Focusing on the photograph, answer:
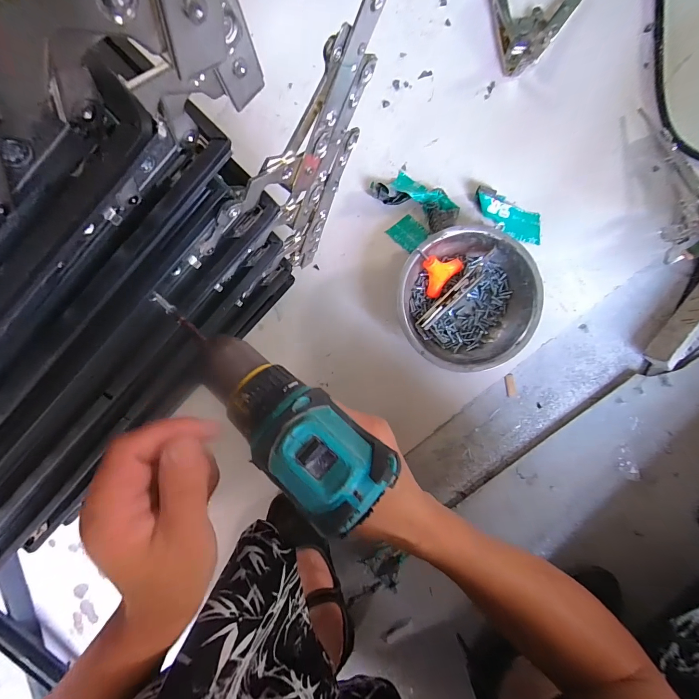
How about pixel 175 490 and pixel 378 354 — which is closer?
pixel 175 490

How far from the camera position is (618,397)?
480 millimetres

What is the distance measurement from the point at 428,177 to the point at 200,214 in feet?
1.229

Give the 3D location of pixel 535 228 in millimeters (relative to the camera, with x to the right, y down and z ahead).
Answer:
(261, -169, 476)

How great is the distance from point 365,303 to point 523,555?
0.352m

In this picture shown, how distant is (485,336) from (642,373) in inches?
8.85

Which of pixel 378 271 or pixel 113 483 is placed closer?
pixel 113 483

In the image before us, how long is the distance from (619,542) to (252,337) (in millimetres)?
621

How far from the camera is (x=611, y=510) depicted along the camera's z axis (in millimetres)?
492

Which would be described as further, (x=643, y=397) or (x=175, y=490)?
(x=643, y=397)

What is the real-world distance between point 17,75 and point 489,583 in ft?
1.139

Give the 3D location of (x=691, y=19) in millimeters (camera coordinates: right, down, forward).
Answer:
(440, -425, 438)

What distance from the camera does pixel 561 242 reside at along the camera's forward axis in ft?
1.632

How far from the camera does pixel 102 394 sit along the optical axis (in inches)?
10.15

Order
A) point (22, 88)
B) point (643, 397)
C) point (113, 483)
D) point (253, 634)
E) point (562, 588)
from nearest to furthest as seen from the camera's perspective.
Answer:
point (22, 88), point (113, 483), point (253, 634), point (562, 588), point (643, 397)

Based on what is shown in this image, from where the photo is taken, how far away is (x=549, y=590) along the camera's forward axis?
0.847 feet

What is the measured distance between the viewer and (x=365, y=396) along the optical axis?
0.518 m

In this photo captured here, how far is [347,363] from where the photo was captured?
0.517 m

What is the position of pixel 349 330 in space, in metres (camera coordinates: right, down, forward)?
(0.000, -0.029, 0.514)

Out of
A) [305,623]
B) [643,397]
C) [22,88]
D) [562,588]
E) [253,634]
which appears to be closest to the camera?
[22,88]

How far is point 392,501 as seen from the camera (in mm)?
242

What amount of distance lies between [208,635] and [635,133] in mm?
702

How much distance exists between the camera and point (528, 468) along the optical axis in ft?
1.635
